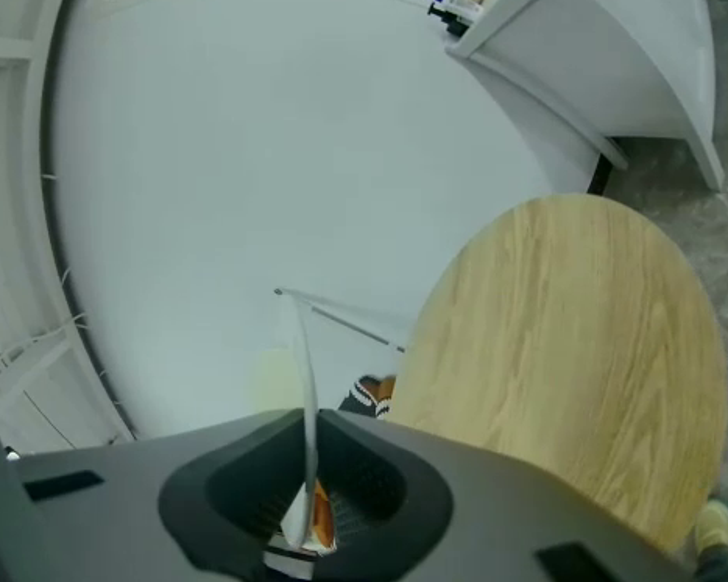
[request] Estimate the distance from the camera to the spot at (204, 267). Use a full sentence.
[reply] Along the camera's viewing axis, the spot at (204, 267) is 87.0 centimetres out.
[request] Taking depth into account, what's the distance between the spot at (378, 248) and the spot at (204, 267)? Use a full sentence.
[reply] Taking depth into account, the spot at (378, 248) and the spot at (204, 267) are 73.4 centimetres apart.
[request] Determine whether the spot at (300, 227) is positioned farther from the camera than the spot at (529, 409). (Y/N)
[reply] Y
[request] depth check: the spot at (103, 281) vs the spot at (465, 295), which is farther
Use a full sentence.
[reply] In terms of distance to the camera, between the spot at (103, 281) and the spot at (465, 295) the larger belongs to the spot at (103, 281).
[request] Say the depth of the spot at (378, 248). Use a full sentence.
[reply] From the viewpoint of this photo, the spot at (378, 248) is 84.2 centimetres away.
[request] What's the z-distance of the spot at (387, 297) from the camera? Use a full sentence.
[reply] The distance from the camera to the spot at (387, 297) is 92.9 centimetres.
